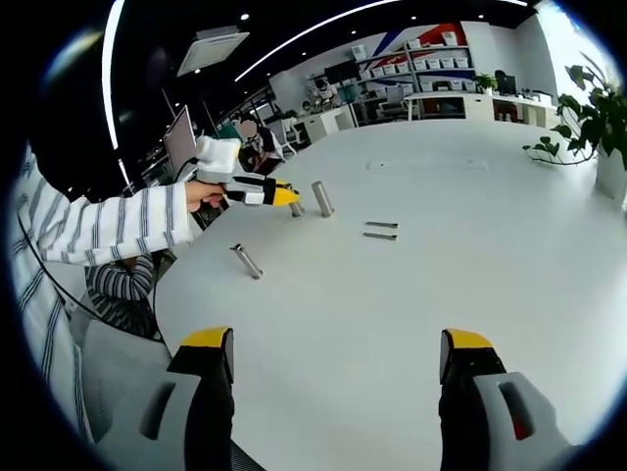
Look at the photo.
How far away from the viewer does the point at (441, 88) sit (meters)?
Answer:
3.230 m
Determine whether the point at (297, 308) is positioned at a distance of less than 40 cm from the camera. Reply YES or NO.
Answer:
YES
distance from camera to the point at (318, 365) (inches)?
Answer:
7.0 in
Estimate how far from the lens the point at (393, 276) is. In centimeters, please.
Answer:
23.3 cm
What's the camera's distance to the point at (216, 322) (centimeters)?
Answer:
26.8 cm
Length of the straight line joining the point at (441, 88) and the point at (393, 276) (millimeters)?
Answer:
5239 mm
